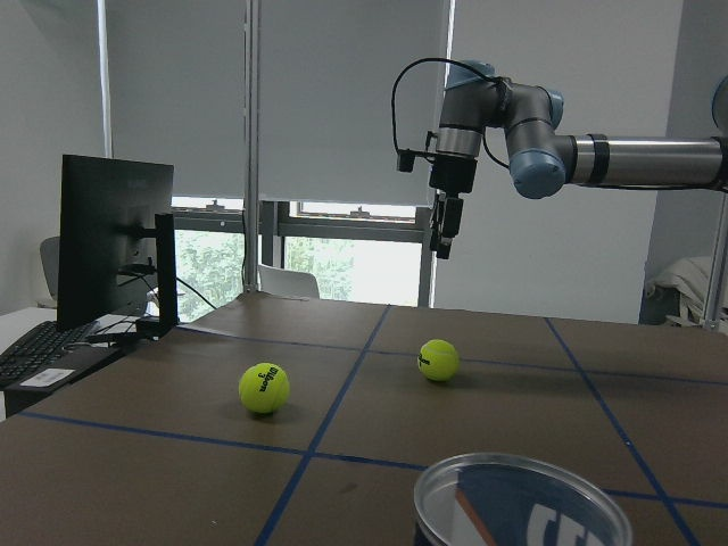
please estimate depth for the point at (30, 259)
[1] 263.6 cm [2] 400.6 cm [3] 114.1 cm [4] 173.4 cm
4
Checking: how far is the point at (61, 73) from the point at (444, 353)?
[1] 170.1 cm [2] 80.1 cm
1
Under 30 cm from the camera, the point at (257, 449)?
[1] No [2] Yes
1
